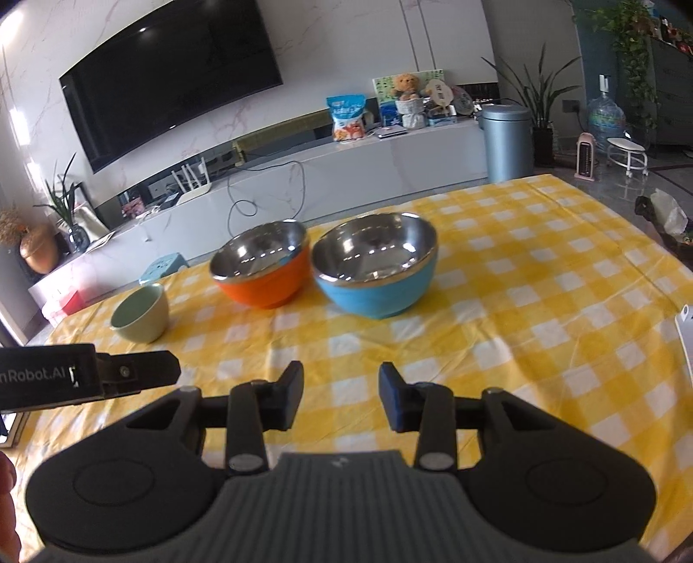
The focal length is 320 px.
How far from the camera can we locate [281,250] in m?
0.41

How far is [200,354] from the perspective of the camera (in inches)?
14.29

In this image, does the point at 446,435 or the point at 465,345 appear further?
the point at 465,345

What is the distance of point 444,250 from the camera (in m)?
0.40

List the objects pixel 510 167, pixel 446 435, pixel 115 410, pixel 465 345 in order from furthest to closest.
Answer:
1. pixel 510 167
2. pixel 115 410
3. pixel 465 345
4. pixel 446 435

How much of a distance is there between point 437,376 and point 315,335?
0.14 meters

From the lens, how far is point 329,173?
147.6 cm

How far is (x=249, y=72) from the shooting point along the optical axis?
1.27 metres

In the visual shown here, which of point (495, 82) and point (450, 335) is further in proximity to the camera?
point (495, 82)

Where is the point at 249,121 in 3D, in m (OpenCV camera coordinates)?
(-0.494, -0.908, 1.514)

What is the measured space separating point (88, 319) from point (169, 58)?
1.42 meters

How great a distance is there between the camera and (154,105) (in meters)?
1.28

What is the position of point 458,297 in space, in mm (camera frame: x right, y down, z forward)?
(123, 6, 331)

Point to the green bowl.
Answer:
[140,314]

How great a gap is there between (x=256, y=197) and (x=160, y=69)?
90.8 cm

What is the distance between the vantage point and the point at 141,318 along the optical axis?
36.4 cm

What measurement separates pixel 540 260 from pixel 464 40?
172.8 centimetres

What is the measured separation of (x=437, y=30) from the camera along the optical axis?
50.20 inches
